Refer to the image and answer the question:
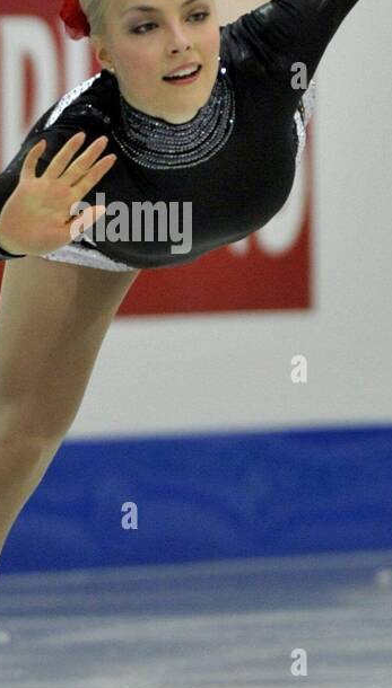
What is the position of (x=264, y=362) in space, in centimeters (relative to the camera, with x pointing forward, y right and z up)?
(1179, 17, -5)

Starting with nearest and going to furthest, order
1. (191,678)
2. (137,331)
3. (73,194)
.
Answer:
1. (73,194)
2. (191,678)
3. (137,331)

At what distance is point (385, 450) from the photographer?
12052 mm

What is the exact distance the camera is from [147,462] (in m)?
11.7

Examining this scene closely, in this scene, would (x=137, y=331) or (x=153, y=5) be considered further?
(x=137, y=331)

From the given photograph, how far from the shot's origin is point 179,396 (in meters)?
11.7

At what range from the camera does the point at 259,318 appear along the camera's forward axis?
11777mm

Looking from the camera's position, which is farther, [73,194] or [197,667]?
[197,667]

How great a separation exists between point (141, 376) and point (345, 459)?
66 centimetres

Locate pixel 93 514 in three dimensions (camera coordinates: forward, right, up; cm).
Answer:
(1161, -25, -42)

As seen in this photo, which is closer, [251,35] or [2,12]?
[251,35]

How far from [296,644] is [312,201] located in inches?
75.1

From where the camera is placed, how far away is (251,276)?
11752 mm

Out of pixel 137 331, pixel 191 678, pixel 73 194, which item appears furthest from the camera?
pixel 137 331

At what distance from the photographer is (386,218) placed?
39.3 feet

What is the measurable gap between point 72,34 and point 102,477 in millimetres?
4582

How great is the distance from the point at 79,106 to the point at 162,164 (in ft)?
0.49

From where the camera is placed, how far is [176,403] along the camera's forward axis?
11.7m

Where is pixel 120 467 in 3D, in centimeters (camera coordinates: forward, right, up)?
(1161, -19, -31)

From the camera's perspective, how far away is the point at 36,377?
7112 millimetres

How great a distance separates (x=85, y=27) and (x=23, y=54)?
14.4 feet

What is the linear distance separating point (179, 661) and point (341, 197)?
2.20 m

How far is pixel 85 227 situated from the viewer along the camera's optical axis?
6.38 metres
